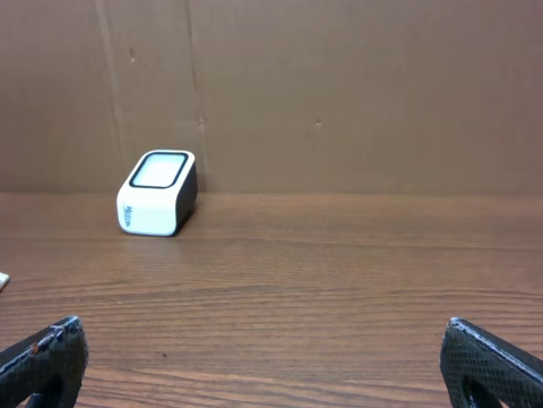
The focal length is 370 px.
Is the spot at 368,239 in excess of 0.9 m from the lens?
no
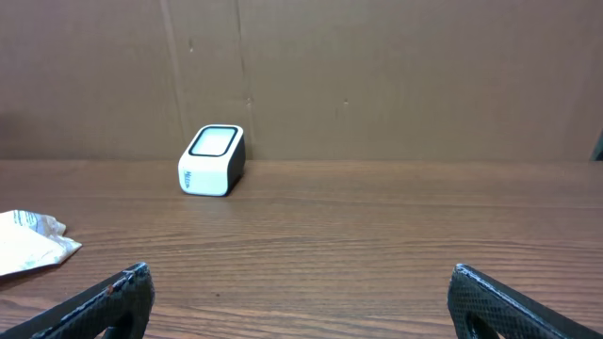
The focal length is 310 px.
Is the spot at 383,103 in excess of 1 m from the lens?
no
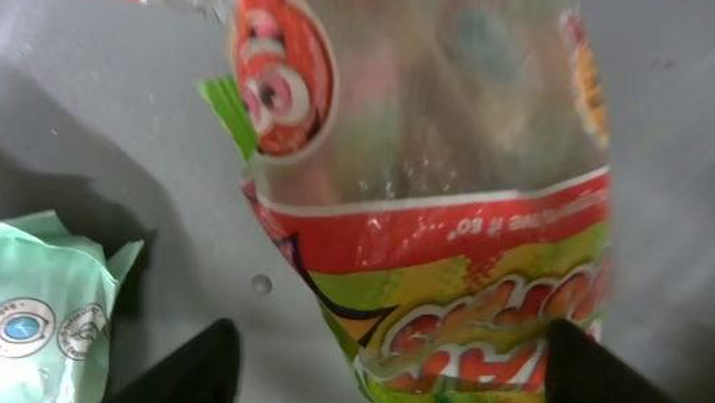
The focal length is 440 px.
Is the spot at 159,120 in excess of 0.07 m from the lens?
yes
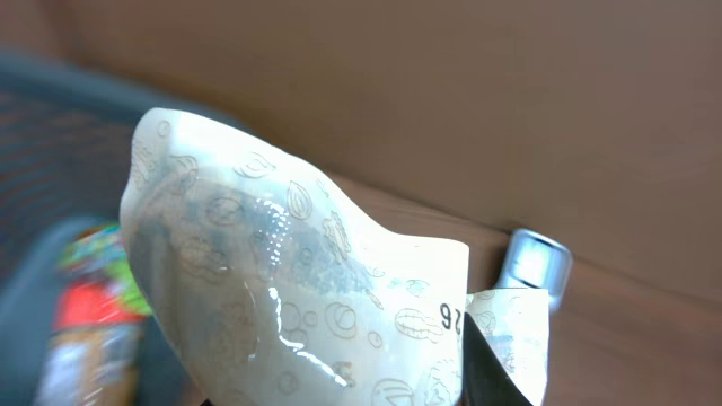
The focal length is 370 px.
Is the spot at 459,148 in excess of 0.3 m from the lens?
yes
